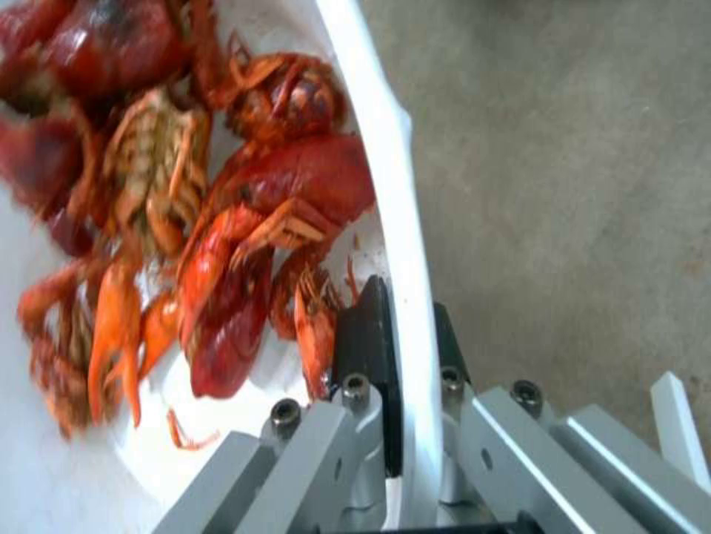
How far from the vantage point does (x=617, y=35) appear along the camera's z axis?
713 millimetres

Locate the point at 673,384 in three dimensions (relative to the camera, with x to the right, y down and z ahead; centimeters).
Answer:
(56.1, 15.3, 63.8)

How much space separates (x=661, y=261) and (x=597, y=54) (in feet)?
1.096

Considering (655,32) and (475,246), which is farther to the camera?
(475,246)

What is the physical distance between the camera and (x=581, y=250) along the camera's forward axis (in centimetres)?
78.3

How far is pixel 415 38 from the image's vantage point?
90.6cm

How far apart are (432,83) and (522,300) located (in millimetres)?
454

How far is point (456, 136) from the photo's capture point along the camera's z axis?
0.892 metres

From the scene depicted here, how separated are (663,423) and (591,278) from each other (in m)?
0.254

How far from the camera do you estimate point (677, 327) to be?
697mm

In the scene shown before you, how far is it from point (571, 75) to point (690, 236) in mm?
322

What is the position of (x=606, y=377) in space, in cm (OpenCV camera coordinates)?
(53.6, 17.4, 77.3)

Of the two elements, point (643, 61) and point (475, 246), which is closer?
point (643, 61)

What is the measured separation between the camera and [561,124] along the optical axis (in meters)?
0.780

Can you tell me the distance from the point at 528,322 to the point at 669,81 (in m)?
0.442

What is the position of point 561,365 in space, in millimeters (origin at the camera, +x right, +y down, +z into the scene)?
(470, 166, 829)

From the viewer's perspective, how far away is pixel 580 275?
78.7cm

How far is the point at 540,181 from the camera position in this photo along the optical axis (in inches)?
32.15

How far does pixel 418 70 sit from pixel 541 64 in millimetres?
278

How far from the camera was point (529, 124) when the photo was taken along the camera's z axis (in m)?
0.810
